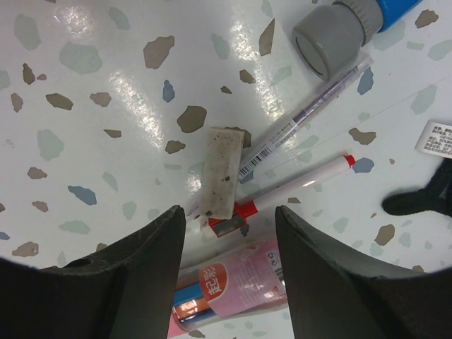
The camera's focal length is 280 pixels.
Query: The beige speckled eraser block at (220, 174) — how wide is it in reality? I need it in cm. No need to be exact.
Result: 2
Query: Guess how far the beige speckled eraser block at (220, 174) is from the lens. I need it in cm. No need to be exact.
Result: 17
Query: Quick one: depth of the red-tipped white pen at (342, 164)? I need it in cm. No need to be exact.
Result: 18
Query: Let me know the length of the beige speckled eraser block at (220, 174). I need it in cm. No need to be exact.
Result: 5
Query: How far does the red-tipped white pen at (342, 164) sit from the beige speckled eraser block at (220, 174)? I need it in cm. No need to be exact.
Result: 8
